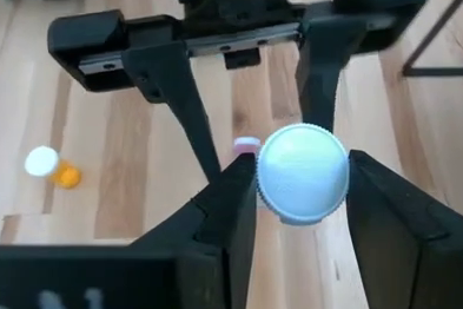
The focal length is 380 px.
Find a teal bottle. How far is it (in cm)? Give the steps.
Location: (303, 175)
Edges: (303, 123), (303, 224)
Apparent size = 224 − 123 = 101 px
Actual size ≈ 2.7 cm
Distance = focal length × actual size / apparent size = 380 × 2.7 / 101 = 10.2 cm
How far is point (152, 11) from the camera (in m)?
0.469
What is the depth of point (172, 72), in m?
0.177
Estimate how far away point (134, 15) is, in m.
0.464
